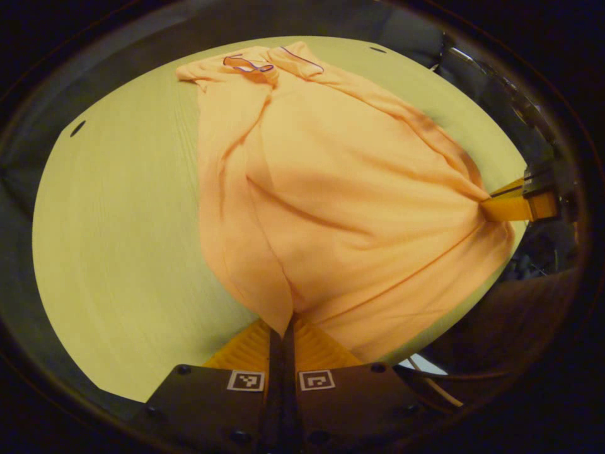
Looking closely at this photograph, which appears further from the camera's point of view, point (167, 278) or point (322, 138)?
point (322, 138)

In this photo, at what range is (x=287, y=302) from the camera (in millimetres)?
135

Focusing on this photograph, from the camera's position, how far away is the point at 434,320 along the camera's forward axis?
16.7 centimetres

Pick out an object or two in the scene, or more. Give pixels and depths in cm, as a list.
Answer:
- shirt (344, 188): 15.8 cm

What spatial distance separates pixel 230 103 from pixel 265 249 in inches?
6.91

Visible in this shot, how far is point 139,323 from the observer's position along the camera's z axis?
113 mm

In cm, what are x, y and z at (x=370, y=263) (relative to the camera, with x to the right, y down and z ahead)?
(5.6, 3.3, 15.4)

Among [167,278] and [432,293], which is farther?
[432,293]

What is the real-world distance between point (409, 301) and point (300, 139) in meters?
0.197

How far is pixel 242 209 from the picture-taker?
0.146 meters

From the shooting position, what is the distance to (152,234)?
0.441 ft

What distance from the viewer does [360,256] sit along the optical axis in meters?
0.153

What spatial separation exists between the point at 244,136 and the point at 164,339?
0.704 ft

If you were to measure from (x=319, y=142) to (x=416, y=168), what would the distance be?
10.3 centimetres

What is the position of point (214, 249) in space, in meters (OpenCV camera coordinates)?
(-0.064, 0.018, 0.136)

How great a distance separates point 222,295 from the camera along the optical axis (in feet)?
0.429

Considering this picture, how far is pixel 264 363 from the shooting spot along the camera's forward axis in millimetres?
77
